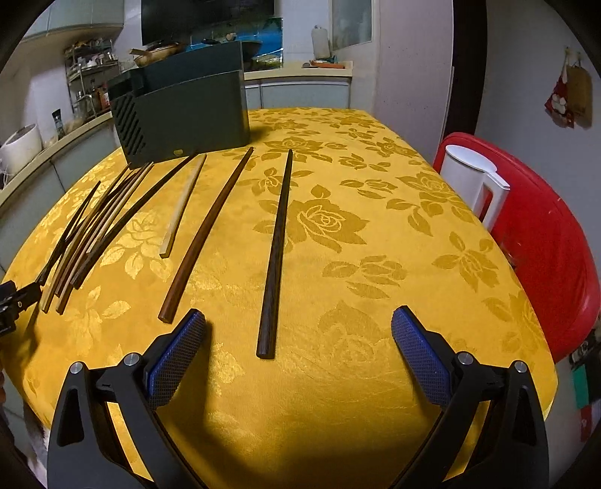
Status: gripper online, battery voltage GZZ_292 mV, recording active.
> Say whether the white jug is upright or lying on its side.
The white jug is standing upright.
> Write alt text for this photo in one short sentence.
A gripper reaches over chopsticks laid out on a yellow floral tablecloth in a kitchen.
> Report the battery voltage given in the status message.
GZZ_292 mV
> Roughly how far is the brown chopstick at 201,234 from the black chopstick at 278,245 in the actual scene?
The distance is about 6cm.
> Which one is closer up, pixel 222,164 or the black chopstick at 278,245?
That would be the black chopstick at 278,245.
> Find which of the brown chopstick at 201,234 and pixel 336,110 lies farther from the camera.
Looks like pixel 336,110.
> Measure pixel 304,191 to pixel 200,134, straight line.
It comes to 19cm.
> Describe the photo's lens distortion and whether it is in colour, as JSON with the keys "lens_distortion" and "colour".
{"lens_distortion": "strong wide-angle curvature", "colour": true}
